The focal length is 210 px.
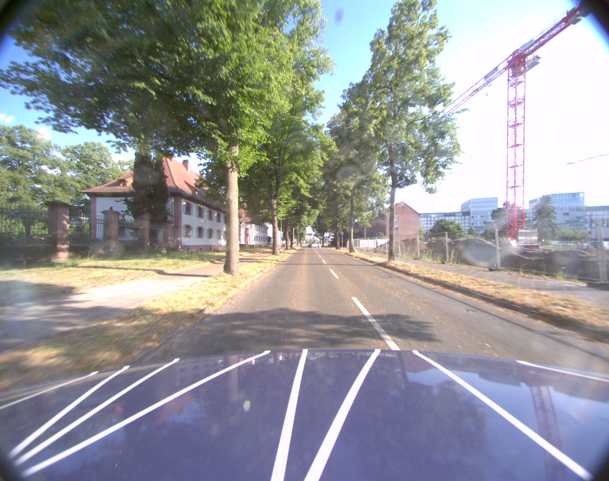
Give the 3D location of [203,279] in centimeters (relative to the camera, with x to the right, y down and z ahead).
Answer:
(-423, 151, 888)

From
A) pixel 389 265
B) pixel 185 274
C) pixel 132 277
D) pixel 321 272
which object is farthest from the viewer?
pixel 389 265

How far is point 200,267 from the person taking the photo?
12.6 m

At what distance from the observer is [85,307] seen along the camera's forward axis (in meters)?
5.16

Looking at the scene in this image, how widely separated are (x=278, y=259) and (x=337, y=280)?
8953 millimetres

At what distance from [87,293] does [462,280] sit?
1286 cm

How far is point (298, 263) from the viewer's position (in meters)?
15.8

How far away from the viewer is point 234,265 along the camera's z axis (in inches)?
335

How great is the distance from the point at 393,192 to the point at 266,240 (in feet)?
224

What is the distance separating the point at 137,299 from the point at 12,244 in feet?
46.7

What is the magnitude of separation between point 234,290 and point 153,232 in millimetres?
21665

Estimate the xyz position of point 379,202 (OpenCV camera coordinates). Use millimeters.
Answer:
(8651, -4756, 25196)

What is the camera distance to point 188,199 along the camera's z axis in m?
27.3

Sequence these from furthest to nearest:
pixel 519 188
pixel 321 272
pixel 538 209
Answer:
pixel 538 209, pixel 519 188, pixel 321 272

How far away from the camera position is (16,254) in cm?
1124

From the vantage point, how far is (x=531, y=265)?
1837 centimetres

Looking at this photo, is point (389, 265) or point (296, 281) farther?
point (389, 265)

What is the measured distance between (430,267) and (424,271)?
2.25 meters

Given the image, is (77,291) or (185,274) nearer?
(77,291)

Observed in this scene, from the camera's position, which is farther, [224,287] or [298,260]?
[298,260]

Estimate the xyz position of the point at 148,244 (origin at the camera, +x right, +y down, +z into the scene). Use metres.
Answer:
(-15.06, 0.18, 20.52)

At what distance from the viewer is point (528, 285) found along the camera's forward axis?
7422 mm

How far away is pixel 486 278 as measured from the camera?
886 centimetres
